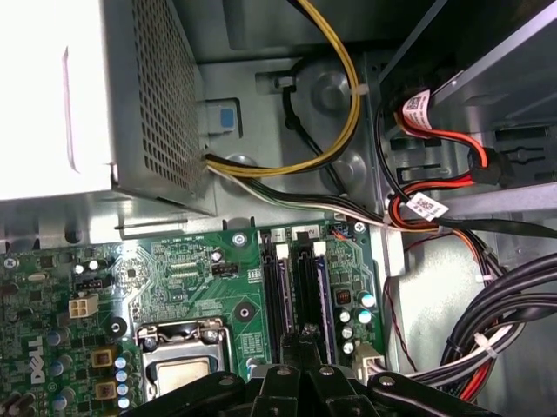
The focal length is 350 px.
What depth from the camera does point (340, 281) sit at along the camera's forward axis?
0.688 ft

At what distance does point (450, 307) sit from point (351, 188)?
0.10 meters

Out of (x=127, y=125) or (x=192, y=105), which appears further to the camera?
(x=192, y=105)

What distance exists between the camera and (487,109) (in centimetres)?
17.4

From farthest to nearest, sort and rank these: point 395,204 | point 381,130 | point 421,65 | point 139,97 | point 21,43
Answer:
point 381,130
point 395,204
point 421,65
point 139,97
point 21,43

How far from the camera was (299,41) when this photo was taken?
20.5 centimetres

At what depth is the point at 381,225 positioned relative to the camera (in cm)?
20.1

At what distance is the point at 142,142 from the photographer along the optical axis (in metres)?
0.09

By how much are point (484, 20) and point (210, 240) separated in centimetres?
16.7

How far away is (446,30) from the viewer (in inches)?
5.67

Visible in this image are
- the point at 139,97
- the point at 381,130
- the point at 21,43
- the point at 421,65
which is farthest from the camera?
the point at 381,130

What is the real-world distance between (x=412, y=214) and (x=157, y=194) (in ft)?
0.45

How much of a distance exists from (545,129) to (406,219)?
4.83 inches

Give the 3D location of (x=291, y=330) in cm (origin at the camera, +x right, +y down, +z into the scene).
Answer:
(0.8, 6.9, 20.0)

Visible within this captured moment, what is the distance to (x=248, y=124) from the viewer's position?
0.22 meters

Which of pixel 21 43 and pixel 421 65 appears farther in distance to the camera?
pixel 421 65

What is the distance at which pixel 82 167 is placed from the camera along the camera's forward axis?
66 millimetres

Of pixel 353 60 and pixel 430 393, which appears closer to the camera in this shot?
pixel 430 393

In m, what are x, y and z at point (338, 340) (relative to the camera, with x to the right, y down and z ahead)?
(0.035, 0.074, 0.200)

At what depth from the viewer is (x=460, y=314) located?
22.9 cm

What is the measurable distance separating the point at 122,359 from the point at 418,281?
189mm

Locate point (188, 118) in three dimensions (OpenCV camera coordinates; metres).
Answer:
(-0.041, -0.043, 0.156)

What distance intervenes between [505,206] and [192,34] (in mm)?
171
